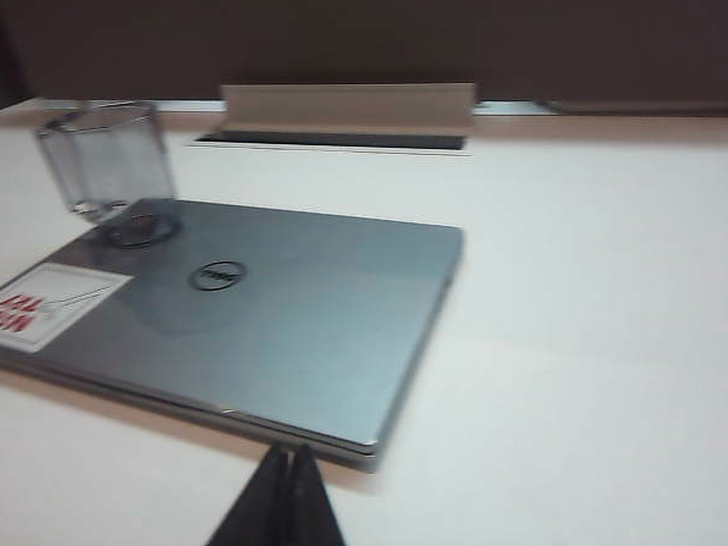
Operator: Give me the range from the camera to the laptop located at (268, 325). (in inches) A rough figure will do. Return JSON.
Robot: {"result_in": 14}
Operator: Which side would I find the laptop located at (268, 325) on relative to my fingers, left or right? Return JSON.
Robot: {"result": "left"}
